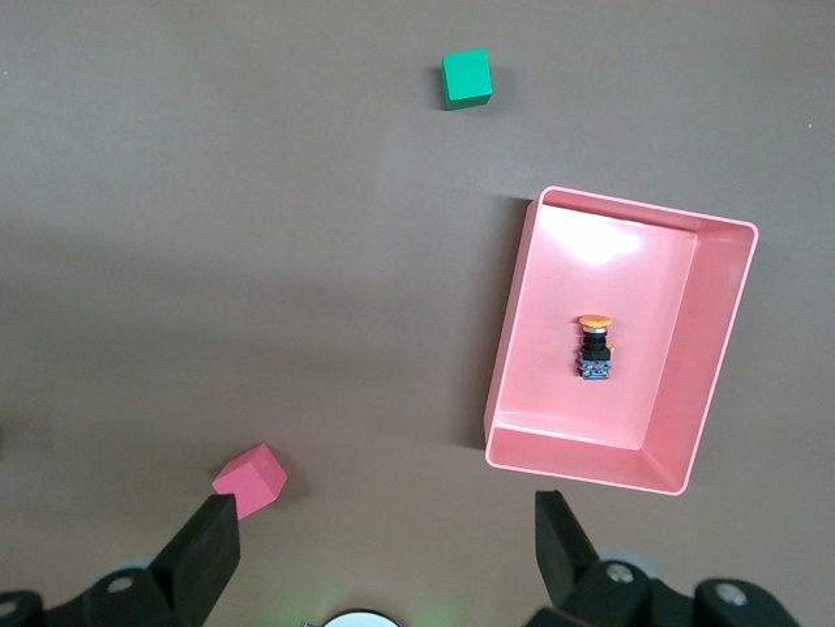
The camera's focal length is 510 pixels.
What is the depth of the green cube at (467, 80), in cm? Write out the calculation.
Physical size ≈ 6.0 cm
Endpoints: (463, 51), (471, 106)
Size in pixels = √((471 - 463)² + (106 - 51)²) = 56 px
Distance from the camera = focal length × physical size / size in pixels = 510 × 6.0 / 56 = 54.6 cm
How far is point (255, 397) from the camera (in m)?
0.677
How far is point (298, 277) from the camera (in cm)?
64.9
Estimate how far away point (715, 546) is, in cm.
71.0
